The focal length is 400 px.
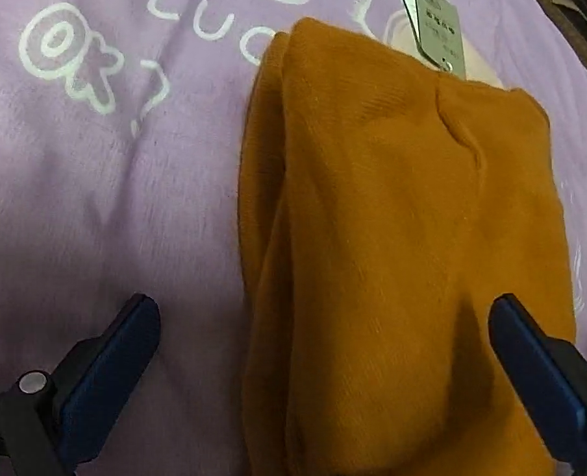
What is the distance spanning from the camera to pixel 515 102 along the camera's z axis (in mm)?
159

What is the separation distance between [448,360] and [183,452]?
0.257 feet

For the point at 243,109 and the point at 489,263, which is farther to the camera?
the point at 243,109

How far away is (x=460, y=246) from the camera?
117 mm

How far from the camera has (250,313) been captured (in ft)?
0.407

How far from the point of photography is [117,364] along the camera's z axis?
0.283ft

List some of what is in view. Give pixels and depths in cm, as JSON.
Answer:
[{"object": "purple blanket", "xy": [2, 152], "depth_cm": 8.6}, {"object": "paper tag", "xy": [434, 29], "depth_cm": 24.3}, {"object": "orange knit garment", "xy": [392, 256], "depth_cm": 10.3}]

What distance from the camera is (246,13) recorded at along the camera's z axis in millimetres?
158

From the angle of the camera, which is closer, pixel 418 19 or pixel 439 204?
pixel 439 204

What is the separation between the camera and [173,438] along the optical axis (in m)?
0.097

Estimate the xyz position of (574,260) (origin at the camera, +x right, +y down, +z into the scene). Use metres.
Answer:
(0.241, 0.027, 0.283)

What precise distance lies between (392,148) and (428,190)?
0.057 ft

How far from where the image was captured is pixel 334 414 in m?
0.090

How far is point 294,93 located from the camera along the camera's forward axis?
11.1 cm

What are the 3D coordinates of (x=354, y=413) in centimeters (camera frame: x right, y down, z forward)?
(1.4, 4.3, 8.9)

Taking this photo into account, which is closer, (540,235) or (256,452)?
(256,452)

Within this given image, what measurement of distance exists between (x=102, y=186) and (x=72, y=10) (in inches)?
2.50

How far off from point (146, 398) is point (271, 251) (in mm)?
55
